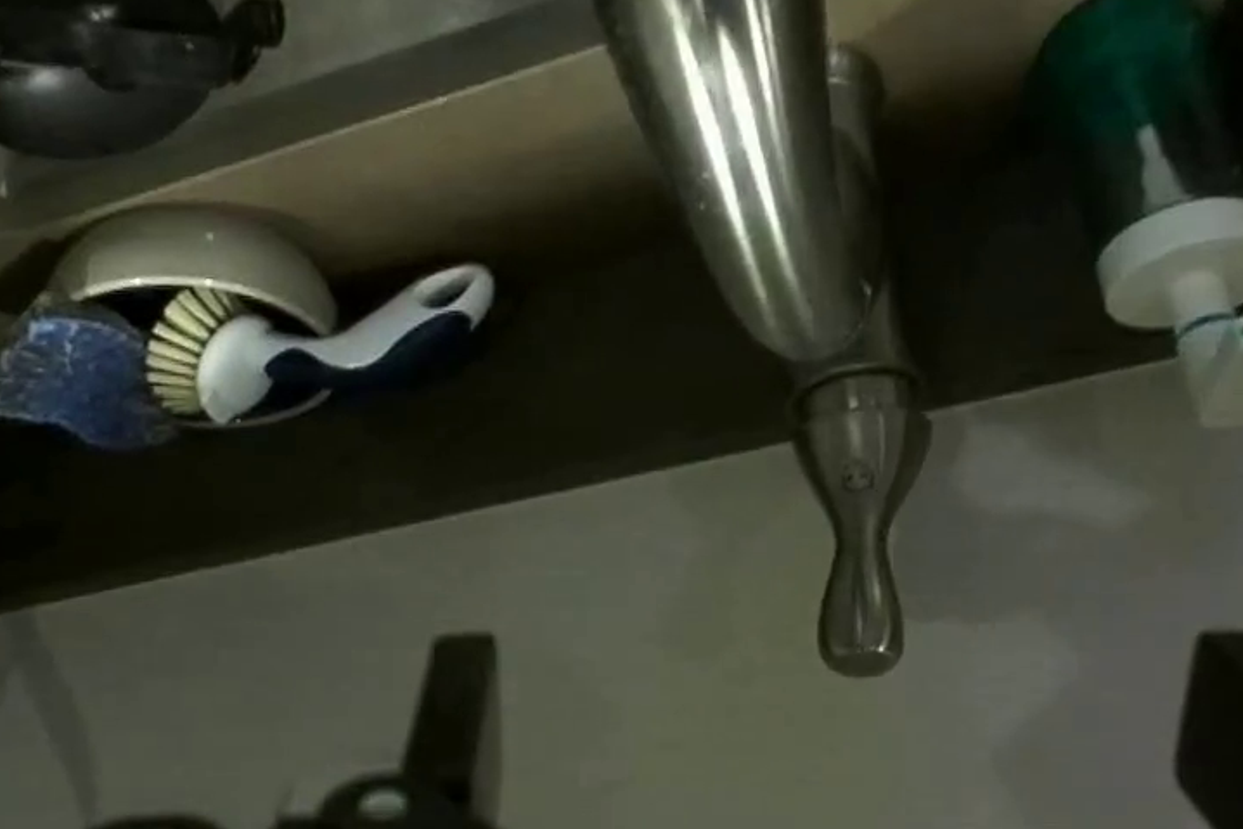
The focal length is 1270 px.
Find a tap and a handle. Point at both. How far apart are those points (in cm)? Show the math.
Tap: pixel (759, 99), depth ≈ 27.8 cm
Handle: pixel (412, 338), depth ≈ 56.0 cm
Gap in the image plane ≈ 12.0 cm
Depth gap = 56.0 − 27.8 = 28.2 cm
Distance = √(gap in the image plane² + depth gap²) = √(12.0² + 28.2²) = 30.6 cm
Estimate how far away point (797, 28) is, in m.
0.278
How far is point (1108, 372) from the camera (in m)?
0.533
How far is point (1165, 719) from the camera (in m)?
0.482
